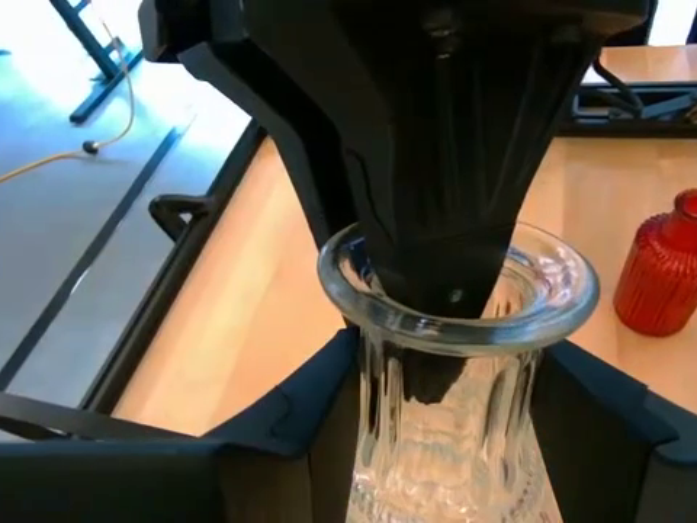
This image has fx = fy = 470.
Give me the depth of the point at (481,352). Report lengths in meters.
Relative to the camera, the point at (481,352) sits at a depth of 0.069 m.
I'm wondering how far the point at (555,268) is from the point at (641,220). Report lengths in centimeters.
The segment joining the point at (641,220) and the point at (555,268) has a length of 41.0 cm.
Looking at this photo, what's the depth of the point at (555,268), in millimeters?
The depth of the point at (555,268) is 86 mm.
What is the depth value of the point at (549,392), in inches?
The depth of the point at (549,392) is 3.3 in.
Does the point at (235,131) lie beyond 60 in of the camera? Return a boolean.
true
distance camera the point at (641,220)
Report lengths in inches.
The point at (641,220) has a depth from the camera of 16.4 in.
